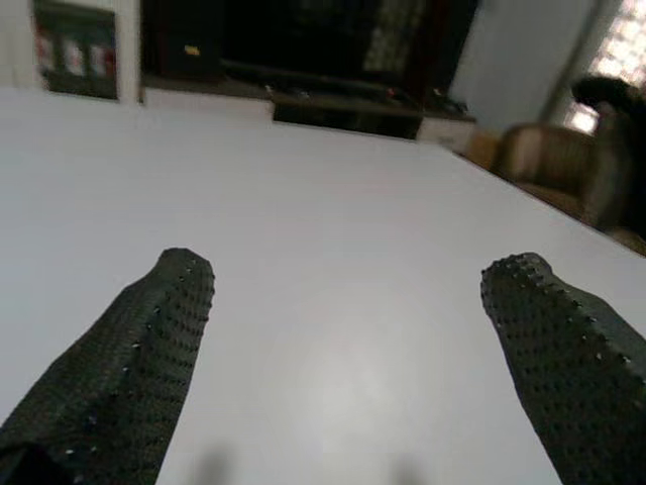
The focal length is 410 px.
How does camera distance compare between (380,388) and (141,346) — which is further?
(380,388)

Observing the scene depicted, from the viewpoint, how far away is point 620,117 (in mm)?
963

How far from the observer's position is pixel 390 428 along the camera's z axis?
19.5cm

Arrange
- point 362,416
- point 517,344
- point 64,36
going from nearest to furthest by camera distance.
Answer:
point 517,344 → point 362,416 → point 64,36

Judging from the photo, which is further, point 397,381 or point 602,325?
point 397,381

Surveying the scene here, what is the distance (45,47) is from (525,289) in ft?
4.991

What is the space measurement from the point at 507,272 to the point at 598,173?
1125 millimetres

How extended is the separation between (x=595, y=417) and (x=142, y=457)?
0.245 feet

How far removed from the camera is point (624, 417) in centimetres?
6.1

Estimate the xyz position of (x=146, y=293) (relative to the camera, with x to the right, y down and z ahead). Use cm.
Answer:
(-3.3, 1.0, 7.6)

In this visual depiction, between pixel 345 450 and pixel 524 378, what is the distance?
0.118 metres

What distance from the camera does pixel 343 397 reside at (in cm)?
20.5

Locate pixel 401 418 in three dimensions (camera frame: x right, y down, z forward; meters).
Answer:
(0.038, 0.090, 0.202)

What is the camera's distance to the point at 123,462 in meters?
0.062

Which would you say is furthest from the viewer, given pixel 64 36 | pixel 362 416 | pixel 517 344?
pixel 64 36

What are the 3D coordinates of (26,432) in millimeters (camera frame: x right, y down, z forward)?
(-38, 25, 53)

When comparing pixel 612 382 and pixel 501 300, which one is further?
pixel 501 300

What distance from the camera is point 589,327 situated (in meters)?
0.068

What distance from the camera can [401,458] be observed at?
0.602 ft

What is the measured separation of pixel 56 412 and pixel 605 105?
4.046 feet

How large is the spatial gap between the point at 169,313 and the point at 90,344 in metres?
0.014

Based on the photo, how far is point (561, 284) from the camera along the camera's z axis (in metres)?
0.079

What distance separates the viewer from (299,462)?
0.171 metres
